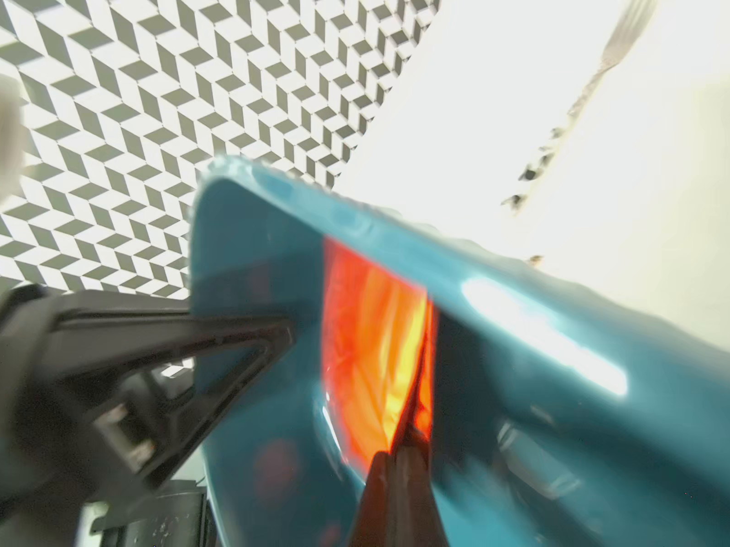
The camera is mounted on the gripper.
| depth of the spot at pixel <129, 239> | 43.5 centimetres |
| Euclidean the spot at pixel <129, 239>–the spot at pixel <685, 33> | 60.3 centimetres |
| the spot at pixel <44, 165> distance from lens | 36.3 centimetres |
| the spot at pixel <685, 33> observed depth | 20.9 centimetres |
| nearest to cam (the spot at pixel <337, 46>|the spot at pixel <294, 321>) | the spot at pixel <294, 321> |
| farther from camera (the spot at pixel <576, 195> vs the spot at pixel <271, 438>) | the spot at pixel <576, 195> |
